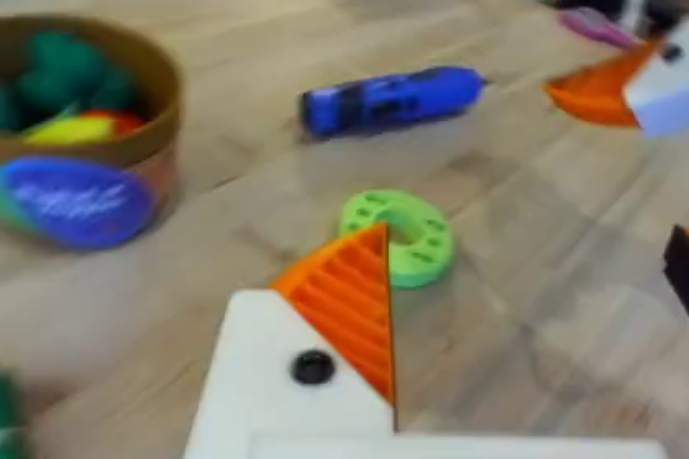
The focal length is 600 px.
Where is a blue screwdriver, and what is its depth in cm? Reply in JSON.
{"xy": [379, 104], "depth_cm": 53.9}
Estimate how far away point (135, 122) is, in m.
0.381
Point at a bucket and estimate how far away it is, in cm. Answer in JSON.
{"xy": [79, 194], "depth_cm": 33.8}
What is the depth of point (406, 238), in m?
0.466
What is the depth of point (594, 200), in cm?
58.2
